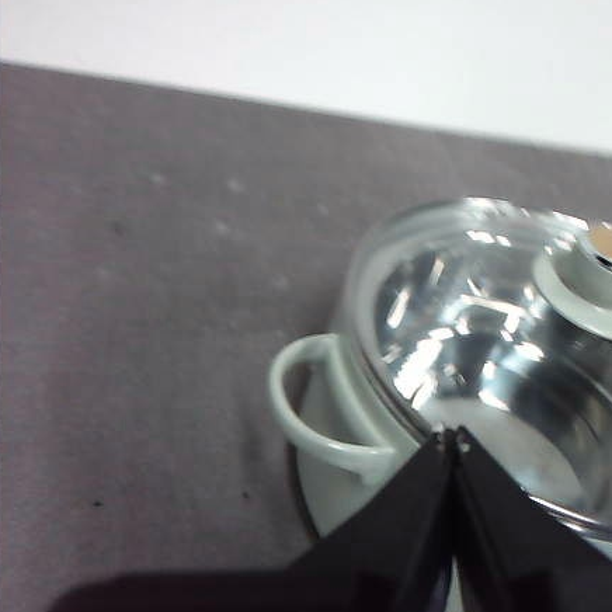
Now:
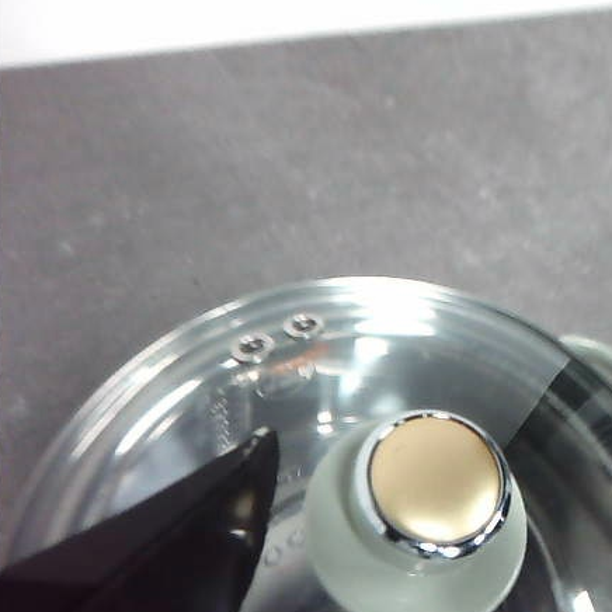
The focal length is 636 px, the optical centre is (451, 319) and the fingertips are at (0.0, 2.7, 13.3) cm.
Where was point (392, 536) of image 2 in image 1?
[604, 262]
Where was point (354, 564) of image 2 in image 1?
[571, 298]
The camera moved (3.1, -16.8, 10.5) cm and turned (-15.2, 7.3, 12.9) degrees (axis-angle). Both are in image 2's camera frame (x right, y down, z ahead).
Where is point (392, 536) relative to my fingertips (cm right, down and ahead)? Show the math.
Match in image 1: (604, 262)
Lens distortion: small
Without the rotation = (604, 262) rotated by (15.2, -7.3, -12.9) degrees = (491, 62)
Shift in y = 62 − 536 = -474 px
Pixels from centre = 62 − 319 = -257 px
Depth = (focal length × move down − pixels from centre × move ahead) / shift = (636 × (-16.8) − (-257) × 10.5) / (-474) = (-10684.8 − (-2698.5)) / (-474) = -7986.3 / (-474) = 16.8 cm
Right of the camera = (x − centre x) × depth / focal length = (392 − 451) × 16.8 / 636 = -1.6 cm
Down from the camera = (y − centre y) × depth / focal length = (536 − 319) × 16.8 / 636 = 5.7 cm
Offset = (right, down, depth) − fingertips = (-1.6, 5.7, 16.8) − (0.0, 2.7, 13.3) = (-1.6, 3.0, 3.5) cm
Would closing now pinch that exact spot? no
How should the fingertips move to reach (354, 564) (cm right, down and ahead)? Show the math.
Match in image 1: (571, 298)
Lens distortion: small
Without the rotation = (571, 298) rotated by (15.2, -7.3, -12.9) degrees = (465, 108)
Shift in y = 108 − 564 = -456 px
Pixels from centre = 108 − 319 = -211 px
Depth = (focal length × move down − pixels from centre × move ahead) / shift = (636 × (-16.8) − (-211) × 10.5) / (-456) = (-10684.8 − (-2215.5)) / (-456) = -8469.3 / (-456) = 18.6 cm
Right of the camera = (x − centre x) × depth / focal length = (354 − 451) × 18.6 / 636 = -2.8 cm
Down from the camera = (y − centre y) × depth / focal length = (564 − 319) × 18.6 / 636 = 7.2 cm
Offset = (right, down, depth) − fingertips = (-2.8, 7.2, 18.6) − (0.0, 2.7, 13.3) = (-2.8, 4.5, 5.3) cm
Would closing now pinch that exact spot? no
